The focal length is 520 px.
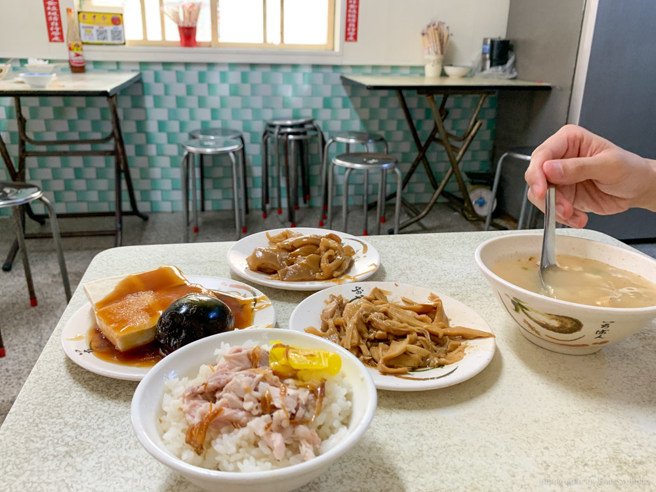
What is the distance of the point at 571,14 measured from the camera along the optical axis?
3160 millimetres

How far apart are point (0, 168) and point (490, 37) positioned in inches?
145

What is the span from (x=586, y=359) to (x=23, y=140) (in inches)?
134

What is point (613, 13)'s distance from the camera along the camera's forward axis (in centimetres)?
295

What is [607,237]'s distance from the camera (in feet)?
4.36

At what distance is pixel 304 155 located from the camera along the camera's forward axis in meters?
3.95

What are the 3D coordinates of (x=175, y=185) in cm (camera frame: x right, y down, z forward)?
(-116, -46, 397)

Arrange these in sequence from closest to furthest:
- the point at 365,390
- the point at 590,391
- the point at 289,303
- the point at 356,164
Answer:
1. the point at 365,390
2. the point at 590,391
3. the point at 289,303
4. the point at 356,164

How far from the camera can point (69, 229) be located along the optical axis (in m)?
3.64

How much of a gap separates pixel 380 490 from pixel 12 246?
307 centimetres

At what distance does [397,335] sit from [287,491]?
35cm

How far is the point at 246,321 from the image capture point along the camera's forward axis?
34.4 inches

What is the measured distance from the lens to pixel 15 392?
6.28 ft

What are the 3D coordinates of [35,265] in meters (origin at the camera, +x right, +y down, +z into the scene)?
(-1.67, 0.11, 3.00)

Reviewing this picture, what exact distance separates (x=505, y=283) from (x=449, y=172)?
9.75 ft

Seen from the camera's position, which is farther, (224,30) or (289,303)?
(224,30)

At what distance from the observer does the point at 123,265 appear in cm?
116

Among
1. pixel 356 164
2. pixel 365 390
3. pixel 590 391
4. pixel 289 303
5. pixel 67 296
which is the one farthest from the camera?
pixel 356 164

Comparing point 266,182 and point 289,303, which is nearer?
point 289,303

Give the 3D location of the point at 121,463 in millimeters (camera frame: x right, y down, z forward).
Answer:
(-239, 251, 605)

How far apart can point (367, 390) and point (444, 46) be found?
3690mm

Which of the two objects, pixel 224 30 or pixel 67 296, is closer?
pixel 67 296

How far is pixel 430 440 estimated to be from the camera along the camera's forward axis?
66cm
